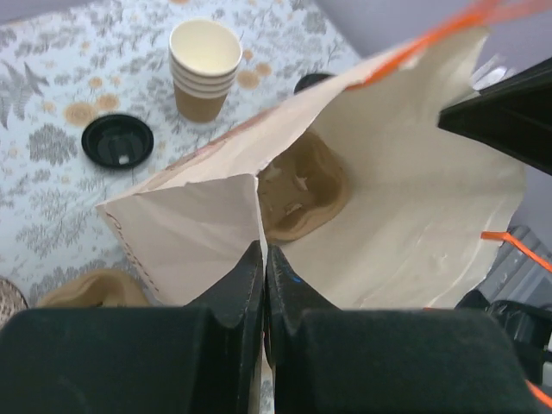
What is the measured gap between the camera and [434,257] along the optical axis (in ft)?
0.706

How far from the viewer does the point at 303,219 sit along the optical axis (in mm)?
323

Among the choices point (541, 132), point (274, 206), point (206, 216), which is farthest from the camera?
point (274, 206)

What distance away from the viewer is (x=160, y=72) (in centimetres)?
52.9

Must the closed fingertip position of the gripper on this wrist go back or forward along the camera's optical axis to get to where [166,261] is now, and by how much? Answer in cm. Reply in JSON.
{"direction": "forward", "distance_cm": 6.1}

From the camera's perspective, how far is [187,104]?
0.460 meters

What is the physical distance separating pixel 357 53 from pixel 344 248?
21.22 inches

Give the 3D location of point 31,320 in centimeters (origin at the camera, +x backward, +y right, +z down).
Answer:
(-3.3, -2.3, 1.1)

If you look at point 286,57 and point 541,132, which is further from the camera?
point 286,57

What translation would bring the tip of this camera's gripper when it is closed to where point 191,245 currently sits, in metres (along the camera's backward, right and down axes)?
(-0.031, -0.040, 0.001)

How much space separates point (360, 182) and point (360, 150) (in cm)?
3.0

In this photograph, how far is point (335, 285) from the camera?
0.242 metres

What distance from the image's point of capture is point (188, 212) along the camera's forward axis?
0.542ft

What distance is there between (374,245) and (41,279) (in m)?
0.373

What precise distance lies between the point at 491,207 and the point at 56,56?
0.577m

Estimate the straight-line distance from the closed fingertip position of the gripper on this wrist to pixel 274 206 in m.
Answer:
0.187

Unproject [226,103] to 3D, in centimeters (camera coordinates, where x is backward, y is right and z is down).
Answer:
(-54.3, -6.9, -17.1)

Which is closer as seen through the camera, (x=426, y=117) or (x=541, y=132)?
(x=541, y=132)

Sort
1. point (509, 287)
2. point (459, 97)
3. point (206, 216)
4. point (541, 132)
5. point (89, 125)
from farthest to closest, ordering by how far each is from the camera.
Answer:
point (509, 287) > point (89, 125) > point (459, 97) > point (541, 132) > point (206, 216)

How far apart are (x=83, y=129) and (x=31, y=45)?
0.158 m

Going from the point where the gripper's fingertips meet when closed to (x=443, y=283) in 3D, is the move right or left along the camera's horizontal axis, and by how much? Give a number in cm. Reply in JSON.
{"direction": "right", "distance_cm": 10.4}

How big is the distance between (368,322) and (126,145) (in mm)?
491

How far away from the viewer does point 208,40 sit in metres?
0.415

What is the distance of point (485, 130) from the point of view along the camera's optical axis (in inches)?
8.21

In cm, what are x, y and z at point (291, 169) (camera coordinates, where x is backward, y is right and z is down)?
(-33.8, 2.2, -4.0)

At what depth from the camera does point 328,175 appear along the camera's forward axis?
1.056 ft
